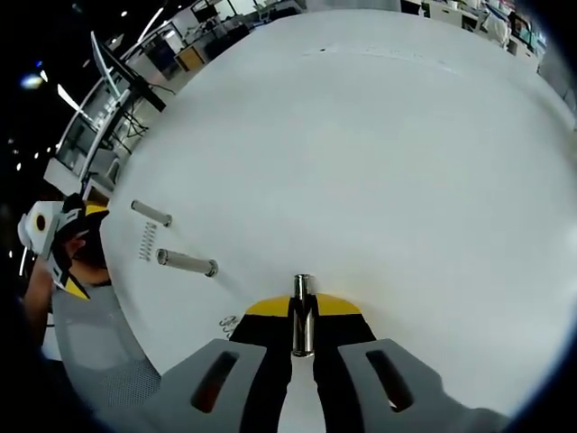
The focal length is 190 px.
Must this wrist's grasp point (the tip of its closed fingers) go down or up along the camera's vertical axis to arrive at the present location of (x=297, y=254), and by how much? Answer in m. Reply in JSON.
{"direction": "up", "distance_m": 0.031}

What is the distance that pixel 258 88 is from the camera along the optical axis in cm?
25.8

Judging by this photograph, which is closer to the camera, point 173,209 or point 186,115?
point 173,209

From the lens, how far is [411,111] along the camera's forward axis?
156mm

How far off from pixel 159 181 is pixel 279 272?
262 mm

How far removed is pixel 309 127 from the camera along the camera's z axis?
7.31 inches

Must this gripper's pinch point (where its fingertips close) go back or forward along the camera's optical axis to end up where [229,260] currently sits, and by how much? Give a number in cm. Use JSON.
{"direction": "forward", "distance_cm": 3.1}

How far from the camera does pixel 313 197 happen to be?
154 mm

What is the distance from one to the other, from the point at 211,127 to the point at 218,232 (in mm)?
181

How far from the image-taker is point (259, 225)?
0.524 feet

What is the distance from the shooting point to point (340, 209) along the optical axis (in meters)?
0.14

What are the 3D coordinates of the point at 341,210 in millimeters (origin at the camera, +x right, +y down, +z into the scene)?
(33, -2, 142)

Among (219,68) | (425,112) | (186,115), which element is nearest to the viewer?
(425,112)

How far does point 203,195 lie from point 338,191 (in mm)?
148

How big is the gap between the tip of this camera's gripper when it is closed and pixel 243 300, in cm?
4.9

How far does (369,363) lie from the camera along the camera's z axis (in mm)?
44

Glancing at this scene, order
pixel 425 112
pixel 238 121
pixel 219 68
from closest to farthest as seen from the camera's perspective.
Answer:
pixel 425 112
pixel 238 121
pixel 219 68

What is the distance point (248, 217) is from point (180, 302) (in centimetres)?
11.9

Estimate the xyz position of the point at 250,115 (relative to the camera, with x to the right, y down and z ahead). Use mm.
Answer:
(-63, -132, 229)

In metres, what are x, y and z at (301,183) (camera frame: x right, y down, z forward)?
(0.004, -0.026, 0.162)

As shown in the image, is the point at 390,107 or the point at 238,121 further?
the point at 238,121

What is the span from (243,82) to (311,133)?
229mm

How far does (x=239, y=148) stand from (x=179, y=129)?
212 millimetres

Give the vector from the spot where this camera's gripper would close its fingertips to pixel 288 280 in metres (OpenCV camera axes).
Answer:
(-0.011, -0.012, 0.009)

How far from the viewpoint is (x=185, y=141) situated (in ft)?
0.88

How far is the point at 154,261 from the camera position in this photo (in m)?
0.19

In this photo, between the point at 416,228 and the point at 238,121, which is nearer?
the point at 416,228
